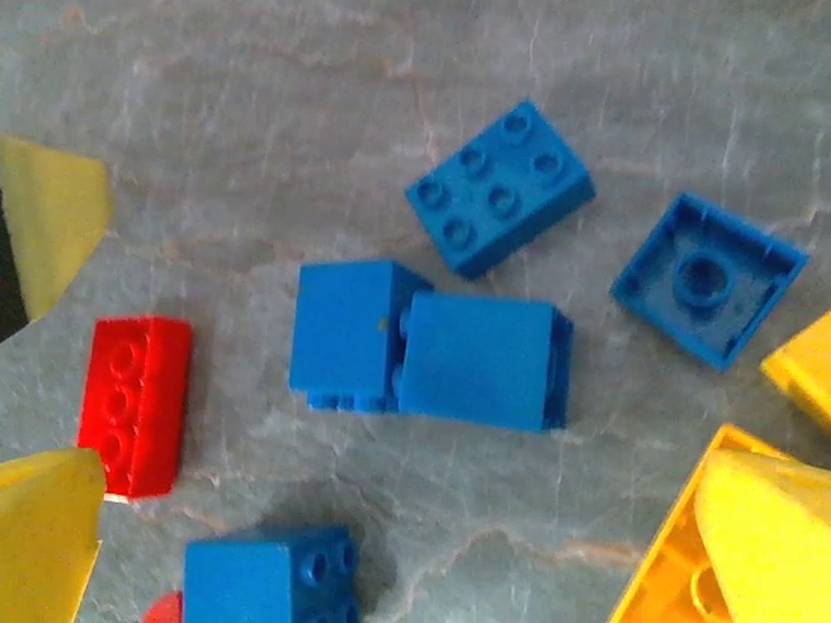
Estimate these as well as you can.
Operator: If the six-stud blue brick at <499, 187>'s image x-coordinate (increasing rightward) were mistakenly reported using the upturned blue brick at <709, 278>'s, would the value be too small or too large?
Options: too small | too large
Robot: too large
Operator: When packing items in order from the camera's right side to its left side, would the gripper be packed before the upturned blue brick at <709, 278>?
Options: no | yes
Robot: no
